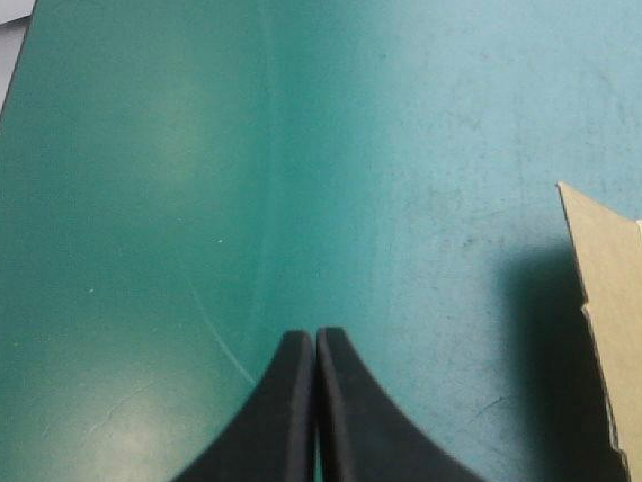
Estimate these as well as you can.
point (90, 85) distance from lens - 376 millimeters
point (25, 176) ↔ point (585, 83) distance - 364 millimeters
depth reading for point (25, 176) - 357 millimeters
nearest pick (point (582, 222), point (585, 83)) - point (582, 222)
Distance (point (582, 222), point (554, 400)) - 101 millimeters
